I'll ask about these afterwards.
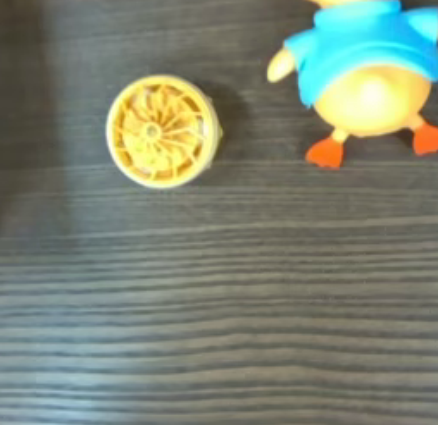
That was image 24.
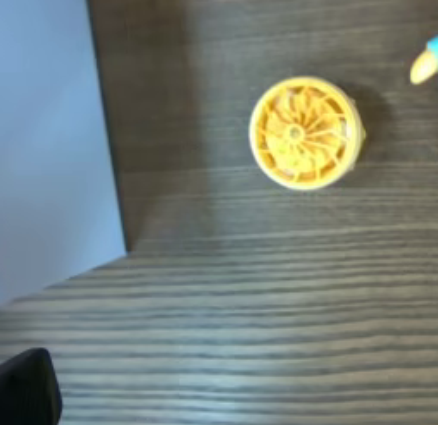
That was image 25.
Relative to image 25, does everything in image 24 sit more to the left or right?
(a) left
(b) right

a

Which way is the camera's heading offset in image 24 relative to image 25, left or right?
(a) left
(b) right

b

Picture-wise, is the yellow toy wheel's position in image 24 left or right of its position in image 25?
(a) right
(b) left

b

